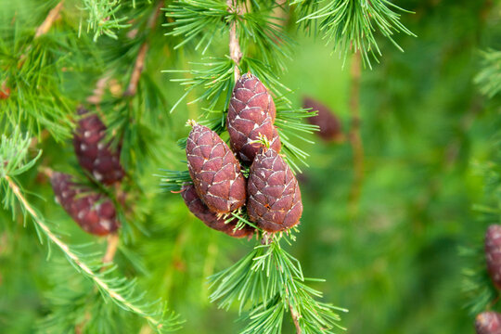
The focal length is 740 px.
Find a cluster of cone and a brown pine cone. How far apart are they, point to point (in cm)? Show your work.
Cluster of cone: pixel (228, 176), depth: about 22.0 cm
Brown pine cone: pixel (214, 171), depth: about 21.8 cm
Difference across the image: about 0.4 cm
Depth difference = 22.0 - 21.8 = 0.2 cm
Straight-line distance = sqrt(difference across the image^2 + depth difference^2) = sqrt(0.4^2 + 0.2^2) = 0.4 cm
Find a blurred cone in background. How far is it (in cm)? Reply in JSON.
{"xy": [96, 149], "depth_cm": 27.4}
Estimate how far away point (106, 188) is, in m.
0.283
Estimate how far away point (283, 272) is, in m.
0.230
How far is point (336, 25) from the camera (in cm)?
23.8
